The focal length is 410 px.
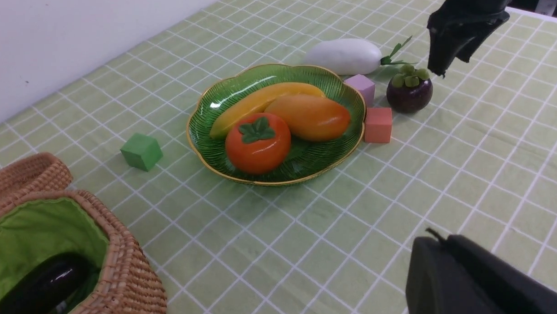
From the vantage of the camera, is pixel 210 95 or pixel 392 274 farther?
pixel 210 95

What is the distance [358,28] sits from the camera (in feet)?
2.559

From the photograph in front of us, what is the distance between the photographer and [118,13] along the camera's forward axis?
2.386 ft

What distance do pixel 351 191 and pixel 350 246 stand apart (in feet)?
0.254

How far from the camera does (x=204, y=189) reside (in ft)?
1.727

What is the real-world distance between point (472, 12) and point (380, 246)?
0.274m

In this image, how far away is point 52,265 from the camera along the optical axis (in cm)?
38.3

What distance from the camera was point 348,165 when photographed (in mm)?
535

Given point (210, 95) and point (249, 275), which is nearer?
point (249, 275)

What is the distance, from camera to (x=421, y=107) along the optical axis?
579 mm

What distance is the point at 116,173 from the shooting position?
0.558 metres

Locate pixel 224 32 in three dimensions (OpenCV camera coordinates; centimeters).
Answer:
(-10.6, -24.5, 81.0)

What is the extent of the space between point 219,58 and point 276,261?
0.430 m

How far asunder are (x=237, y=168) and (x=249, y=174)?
0.056 ft

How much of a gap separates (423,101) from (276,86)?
0.207 meters

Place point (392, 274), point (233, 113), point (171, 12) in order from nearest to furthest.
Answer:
point (392, 274) < point (233, 113) < point (171, 12)

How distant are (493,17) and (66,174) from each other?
509mm

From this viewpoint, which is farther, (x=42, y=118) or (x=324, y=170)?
(x=42, y=118)

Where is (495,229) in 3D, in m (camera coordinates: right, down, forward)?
(0.239, 0.079, 0.452)

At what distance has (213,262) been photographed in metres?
0.455

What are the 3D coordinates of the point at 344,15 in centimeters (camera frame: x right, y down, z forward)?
(13.1, -28.1, 82.1)

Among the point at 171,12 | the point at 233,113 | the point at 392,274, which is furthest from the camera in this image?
the point at 171,12

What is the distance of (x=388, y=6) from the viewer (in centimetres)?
83.0
